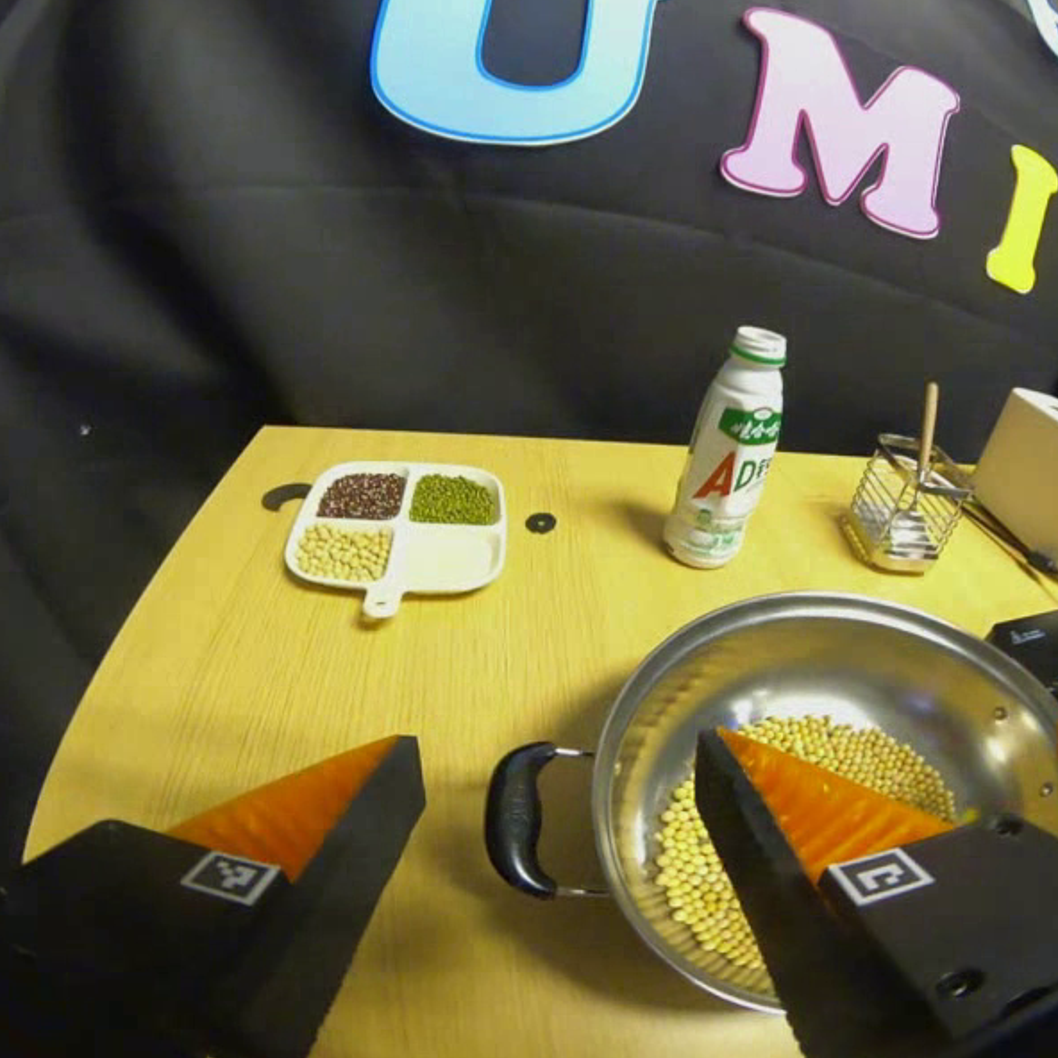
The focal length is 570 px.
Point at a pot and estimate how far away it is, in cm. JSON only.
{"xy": [849, 656], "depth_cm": 29.5}
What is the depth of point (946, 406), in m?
0.755
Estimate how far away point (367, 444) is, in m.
0.557
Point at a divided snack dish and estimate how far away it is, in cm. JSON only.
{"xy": [445, 558], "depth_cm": 39.2}
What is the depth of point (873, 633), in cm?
28.9
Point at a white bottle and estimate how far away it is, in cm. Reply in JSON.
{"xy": [738, 420], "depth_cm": 37.1}
